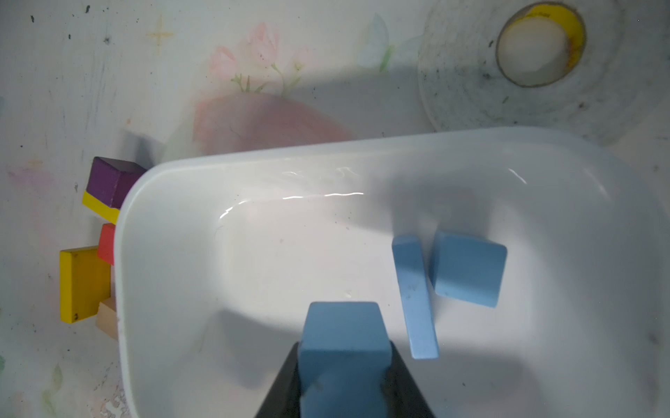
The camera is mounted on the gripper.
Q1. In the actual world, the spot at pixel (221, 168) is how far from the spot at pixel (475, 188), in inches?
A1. Estimated: 5.7 inches.

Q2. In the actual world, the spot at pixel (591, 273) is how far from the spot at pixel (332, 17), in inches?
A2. Estimated: 7.8 inches.

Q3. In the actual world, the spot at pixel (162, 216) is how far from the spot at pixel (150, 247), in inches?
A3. Estimated: 0.7 inches.

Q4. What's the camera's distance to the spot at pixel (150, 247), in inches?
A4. That's 5.6 inches.

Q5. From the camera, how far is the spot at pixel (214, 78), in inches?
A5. Approximately 7.4 inches.

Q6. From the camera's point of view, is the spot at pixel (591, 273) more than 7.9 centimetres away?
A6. yes

